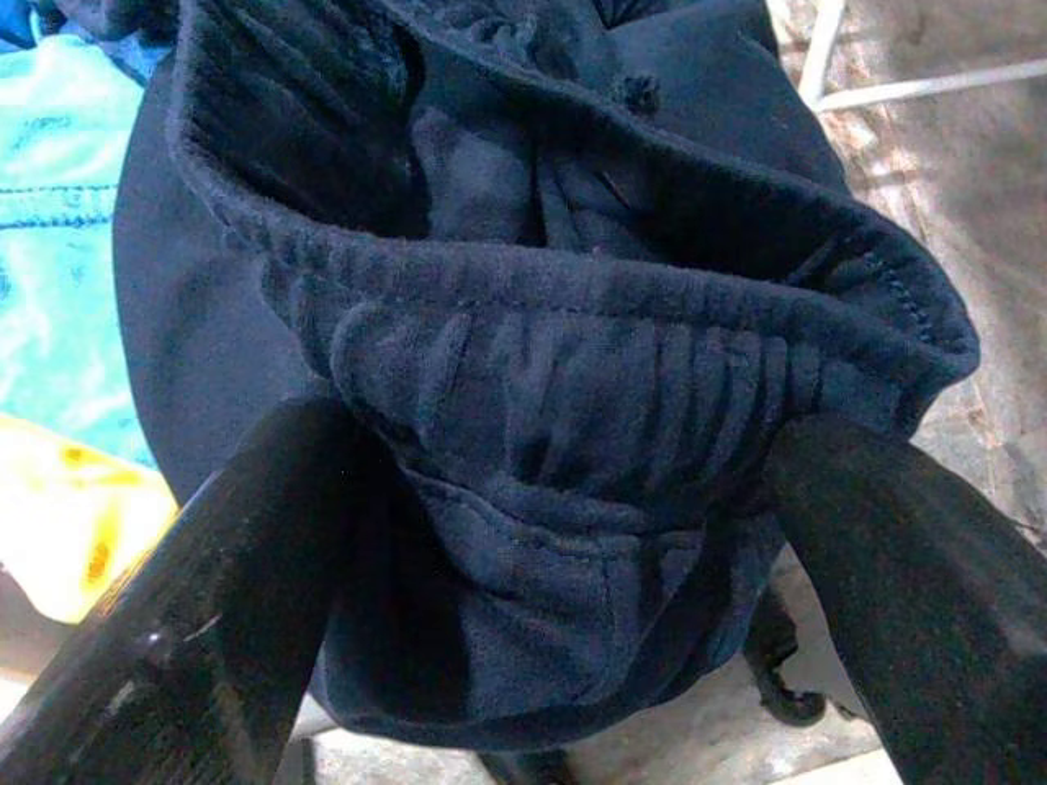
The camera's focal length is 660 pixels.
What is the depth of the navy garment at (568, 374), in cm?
11.4
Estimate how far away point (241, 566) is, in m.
0.062
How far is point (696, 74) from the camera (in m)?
0.152
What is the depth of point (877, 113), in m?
0.801
